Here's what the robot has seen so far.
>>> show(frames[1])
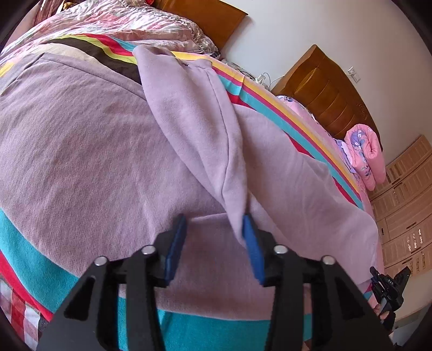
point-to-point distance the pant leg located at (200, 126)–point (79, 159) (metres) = 0.11
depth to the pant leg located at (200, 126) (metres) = 0.15
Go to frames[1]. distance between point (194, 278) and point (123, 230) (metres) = 0.06
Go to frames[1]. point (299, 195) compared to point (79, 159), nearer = point (79, 159)
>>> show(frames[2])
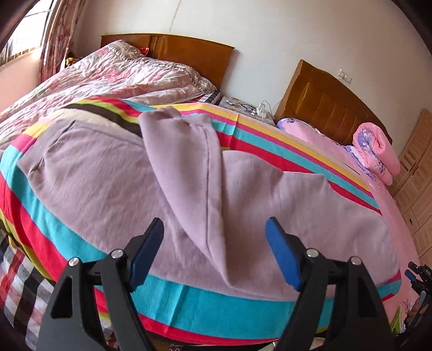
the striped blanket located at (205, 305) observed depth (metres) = 0.14
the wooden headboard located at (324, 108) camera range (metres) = 1.30
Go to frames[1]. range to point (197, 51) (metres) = 0.93
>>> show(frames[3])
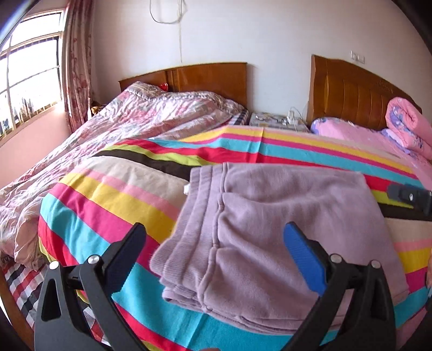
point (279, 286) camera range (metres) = 0.12
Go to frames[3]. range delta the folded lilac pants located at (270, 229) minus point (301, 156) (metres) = -0.22
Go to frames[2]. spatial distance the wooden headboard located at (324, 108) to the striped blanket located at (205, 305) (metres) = 1.79
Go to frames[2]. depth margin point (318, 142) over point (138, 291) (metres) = 0.95
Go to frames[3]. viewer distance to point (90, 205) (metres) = 0.25
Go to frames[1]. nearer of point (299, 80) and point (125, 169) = point (125, 169)
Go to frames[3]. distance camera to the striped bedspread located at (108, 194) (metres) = 0.27
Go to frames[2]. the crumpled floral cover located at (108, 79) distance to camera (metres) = 0.96
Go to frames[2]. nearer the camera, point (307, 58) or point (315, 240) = point (315, 240)
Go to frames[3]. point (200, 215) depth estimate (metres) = 0.20
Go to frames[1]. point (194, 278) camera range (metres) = 0.11
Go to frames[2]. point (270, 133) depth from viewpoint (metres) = 0.51
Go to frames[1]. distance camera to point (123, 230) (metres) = 0.10
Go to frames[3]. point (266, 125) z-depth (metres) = 1.23
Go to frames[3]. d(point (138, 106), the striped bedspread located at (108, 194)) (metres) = 1.40
